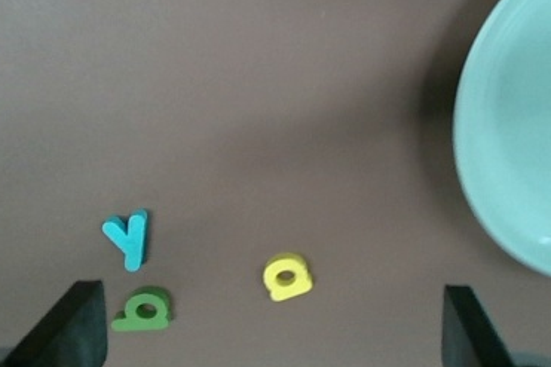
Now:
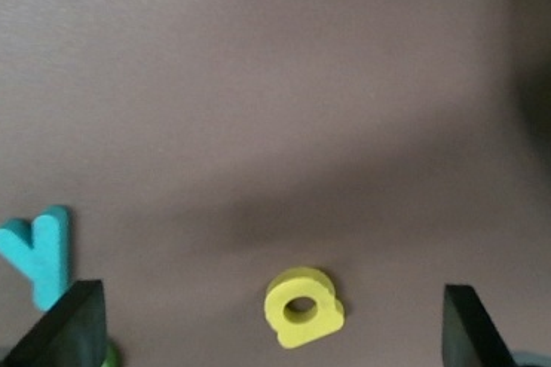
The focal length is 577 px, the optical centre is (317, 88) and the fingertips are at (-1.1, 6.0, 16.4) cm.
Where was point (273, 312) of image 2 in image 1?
[269, 279]
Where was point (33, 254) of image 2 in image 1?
[127, 238]
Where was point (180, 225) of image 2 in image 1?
[215, 222]
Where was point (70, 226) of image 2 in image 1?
[149, 222]
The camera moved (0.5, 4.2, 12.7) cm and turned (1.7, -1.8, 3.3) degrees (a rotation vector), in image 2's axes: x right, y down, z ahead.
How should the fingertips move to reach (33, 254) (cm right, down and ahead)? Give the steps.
In image 1: (127, 238)
Lens distortion: small
Without the rotation = (127, 238) rotated by (-1.7, 1.8, -3.3) degrees = (155, 265)
Shift in x = 155 - 33 = 122 px
Pixels from centre = 155 - 317 = -162 px
Depth = (focal length * move right - pixels from centre * move ahead) / shift = (577 * 0.5 - (-162) * 12.7) / 122 = (288.5 - (-2057.4)) / 122 = 2345.9 / 122 = 19.2 cm
Right of the camera = (x - centre x) * depth / focal length = (33 - 317) * 19.2 / 577 = -9.5 cm
Down from the camera = (y - centre y) * depth / focal length = (254 - 88) * 19.2 / 577 = 5.5 cm
From the fingertips = (right, down, depth) - fingertips = (-9.5, 5.5, 19.2) - (-1.1, 6.0, 16.4) = (-8.4, -0.5, 2.8) cm
Between the fingers? no
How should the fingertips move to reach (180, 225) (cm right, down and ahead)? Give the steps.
In image 1: (215, 222)
Lens distortion: small
Without the rotation = (215, 222) rotated by (-1.7, 1.8, -3.3) degrees = (241, 245)
Shift in x = 241 - 180 = 61 px
Pixels from centre = 241 - 317 = -76 px
Depth = (focal length * move right - pixels from centre * move ahead) / shift = (577 * 0.5 - (-76) * 12.7) / 61 = (288.5 - (-965.2)) / 61 = 1253.7 / 61 = 20.6 cm
Right of the camera = (x - centre x) * depth / focal length = (180 - 317) * 20.6 / 577 = -4.9 cm
Down from the camera = (y - centre y) * depth / focal length = (225 - 88) * 20.6 / 577 = 4.9 cm
From the fingertips = (right, down, depth) - fingertips = (-4.9, 4.9, 20.6) - (-1.1, 6.0, 16.4) = (-3.8, -1.1, 4.2) cm
Between the fingers? no
